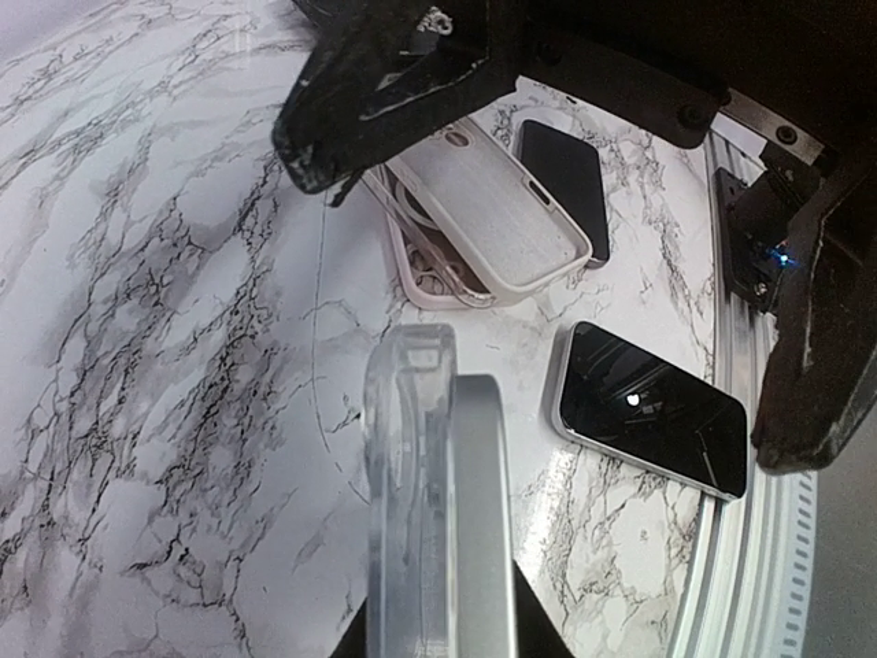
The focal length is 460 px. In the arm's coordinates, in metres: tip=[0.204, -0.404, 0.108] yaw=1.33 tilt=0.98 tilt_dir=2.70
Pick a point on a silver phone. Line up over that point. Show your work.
Silver phone: at (473, 521)
Where the gripper would land: (387, 579)
Error right in the picture ~ -0.010 m (measured parallel to the ground, though from here the point appears right of the landing spot)
Error up in the picture ~ 0.008 m
Picture right, in the arm's axes = (cos(yaw), sin(yaw)) = (cos(1.33), sin(1.33)) = (0.238, 0.971)
Picture up, in the arm's axes = (-sin(yaw), cos(yaw)) = (-0.971, 0.238)
Move = error right * picture right + error up * picture up = -0.010 * (0.238, 0.971) + 0.008 * (-0.971, 0.238) = (-0.010, -0.008) m
New position = tip + move = (0.204, -0.404) + (-0.010, -0.008) = (0.194, -0.412) m
Length of the move = sqrt((-0.010)**2 + (-0.008)**2) = 0.013 m
Lined up already (within 0.02 m)? 0.013 < 0.02, so yes
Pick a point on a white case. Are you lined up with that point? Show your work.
White case: at (480, 220)
Where the gripper would land: (387, 579)
Error right in the picture ~ 0.039 m
Error up in the picture ~ 0.181 m
Picture right, in the arm's axes = (cos(yaw), sin(yaw)) = (cos(1.33), sin(1.33)) = (0.238, 0.971)
Picture up, in the arm's axes = (-sin(yaw), cos(yaw)) = (-0.971, 0.238)
Move = error right * picture right + error up * picture up = 0.039 * (0.238, 0.971) + 0.181 * (-0.971, 0.238) = (-0.166, 0.081) m
New position = tip + move = (0.204, -0.404) + (-0.166, 0.081) = (0.038, -0.323) m
Length of the move = sqrt((-0.166)**2 + 0.081**2) = 0.185 m
Lined up (within 0.02 m)? 0.185 >= 0.02, so no
